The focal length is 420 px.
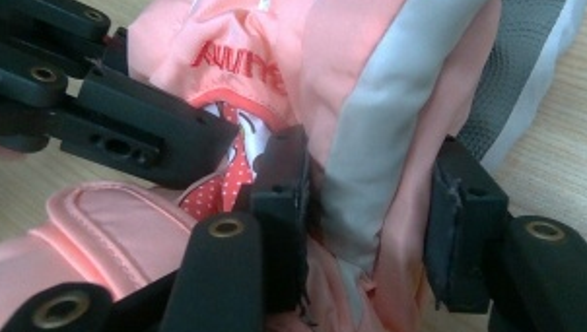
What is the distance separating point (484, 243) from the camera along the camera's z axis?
0.244ft

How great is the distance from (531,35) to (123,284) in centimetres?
12.4

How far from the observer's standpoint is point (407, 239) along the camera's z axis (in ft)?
0.286

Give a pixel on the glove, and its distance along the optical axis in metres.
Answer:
(374,35), 0.070 metres

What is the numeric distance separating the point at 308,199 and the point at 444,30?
0.136 feet

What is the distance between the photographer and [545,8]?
0.118 meters

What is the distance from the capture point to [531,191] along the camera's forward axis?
0.427 feet

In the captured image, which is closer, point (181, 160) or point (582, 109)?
point (181, 160)

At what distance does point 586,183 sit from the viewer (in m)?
0.126

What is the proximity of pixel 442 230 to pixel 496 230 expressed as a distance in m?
0.010

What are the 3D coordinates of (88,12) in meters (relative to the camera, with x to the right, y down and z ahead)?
(-0.052, -0.039, 0.107)

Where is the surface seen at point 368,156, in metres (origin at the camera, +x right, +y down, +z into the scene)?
(0.014, -0.002, 0.078)

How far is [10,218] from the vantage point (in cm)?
18.5

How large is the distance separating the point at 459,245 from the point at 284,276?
0.032 meters

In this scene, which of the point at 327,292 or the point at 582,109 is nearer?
the point at 327,292

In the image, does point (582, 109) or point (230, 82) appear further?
point (582, 109)

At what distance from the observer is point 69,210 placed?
0.291ft

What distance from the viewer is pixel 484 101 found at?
0.391 feet
